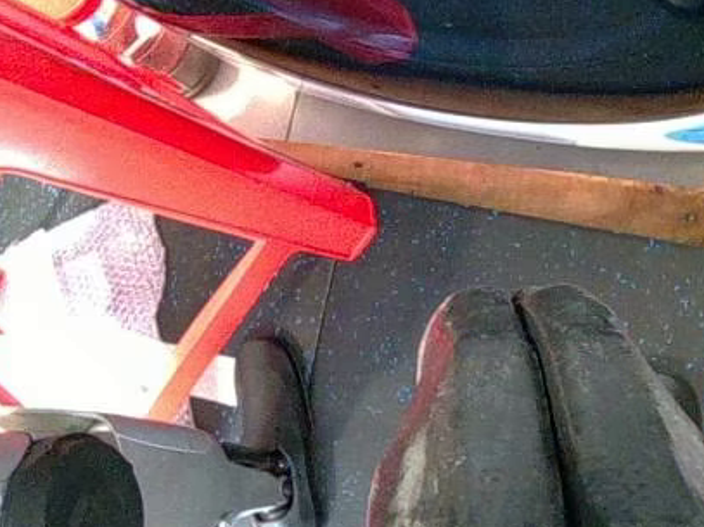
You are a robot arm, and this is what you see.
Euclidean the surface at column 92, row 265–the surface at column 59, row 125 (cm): 47.6
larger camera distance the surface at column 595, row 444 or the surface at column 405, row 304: surface at column 405, row 304
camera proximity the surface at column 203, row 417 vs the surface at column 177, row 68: surface at column 203, row 417
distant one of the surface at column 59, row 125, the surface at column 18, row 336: surface at column 18, row 336
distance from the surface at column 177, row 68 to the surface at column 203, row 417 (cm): 47.4
